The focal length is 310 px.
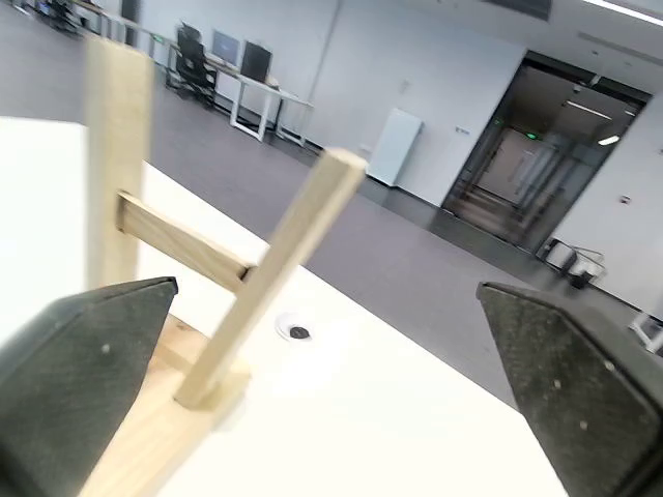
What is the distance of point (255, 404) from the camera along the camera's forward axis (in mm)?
288

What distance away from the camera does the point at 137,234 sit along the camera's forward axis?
20.0 centimetres

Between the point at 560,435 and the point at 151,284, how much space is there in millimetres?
99

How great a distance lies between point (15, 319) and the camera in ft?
0.868

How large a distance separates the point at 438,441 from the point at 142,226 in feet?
1.117

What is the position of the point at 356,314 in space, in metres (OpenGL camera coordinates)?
(0.040, -0.072, -0.474)

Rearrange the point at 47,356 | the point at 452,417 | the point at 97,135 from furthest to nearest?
1. the point at 452,417
2. the point at 97,135
3. the point at 47,356

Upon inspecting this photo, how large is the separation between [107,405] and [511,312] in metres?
0.094

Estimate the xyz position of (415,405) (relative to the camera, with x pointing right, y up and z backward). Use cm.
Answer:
(9.9, -16.0, -36.3)

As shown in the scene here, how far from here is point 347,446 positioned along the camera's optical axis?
0.288m

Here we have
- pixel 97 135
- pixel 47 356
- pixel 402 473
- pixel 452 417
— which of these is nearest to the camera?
pixel 47 356

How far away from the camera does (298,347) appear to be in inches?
14.57

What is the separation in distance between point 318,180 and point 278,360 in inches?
9.38

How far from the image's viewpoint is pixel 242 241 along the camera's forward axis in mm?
530

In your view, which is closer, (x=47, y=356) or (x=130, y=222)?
(x=47, y=356)

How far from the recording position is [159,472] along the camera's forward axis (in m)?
0.198

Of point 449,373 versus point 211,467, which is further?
point 449,373

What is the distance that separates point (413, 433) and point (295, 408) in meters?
0.129

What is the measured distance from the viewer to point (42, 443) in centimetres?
5.0

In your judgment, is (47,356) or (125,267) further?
(125,267)

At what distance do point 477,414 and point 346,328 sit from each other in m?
0.191

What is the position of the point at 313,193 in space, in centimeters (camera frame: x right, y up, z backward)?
(-0.9, 3.8, -16.3)

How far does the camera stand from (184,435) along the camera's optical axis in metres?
0.221
